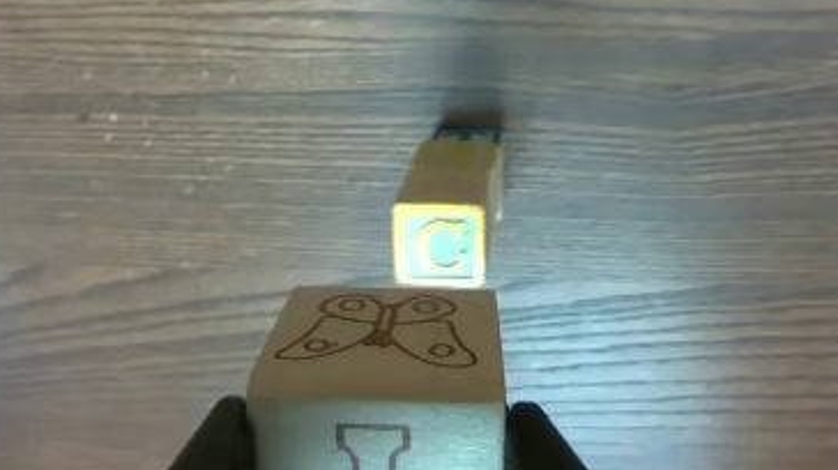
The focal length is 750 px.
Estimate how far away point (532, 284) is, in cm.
34.2
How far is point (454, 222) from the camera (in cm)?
23.9
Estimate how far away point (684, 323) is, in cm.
33.4
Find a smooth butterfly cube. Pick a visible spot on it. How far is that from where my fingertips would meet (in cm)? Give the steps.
Where the fingertips would meet: at (403, 442), depth: about 9.5 cm
Smooth butterfly cube: at (378, 374), depth: about 8.6 cm
Forward = object depth - fingertip depth = 8.6 - 9.5 = -0.9 cm
Right of the fingertips: about -0.3 cm
Down from the fingertips: about -1.1 cm
Distance = sqrt(forward^2 + right^2 + down^2) = sqrt((-0.9)^2 + (-0.3)^2 + (-1.1)^2) = 1.5 cm
